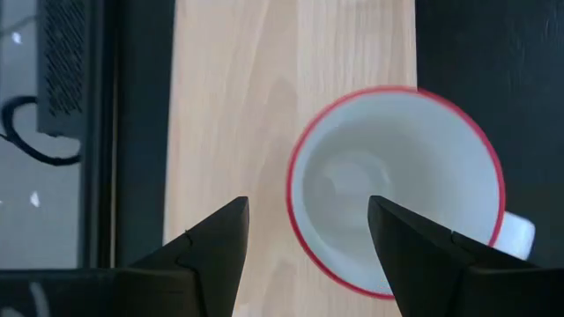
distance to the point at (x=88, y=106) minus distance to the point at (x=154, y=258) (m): 0.197
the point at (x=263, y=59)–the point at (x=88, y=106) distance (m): 0.171
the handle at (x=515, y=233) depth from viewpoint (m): 0.230
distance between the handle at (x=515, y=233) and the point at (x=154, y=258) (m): 0.277
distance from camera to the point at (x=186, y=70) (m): 0.222
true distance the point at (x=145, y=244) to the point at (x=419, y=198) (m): 0.227
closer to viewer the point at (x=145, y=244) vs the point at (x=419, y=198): point at (x=419, y=198)
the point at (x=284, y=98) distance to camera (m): 0.212
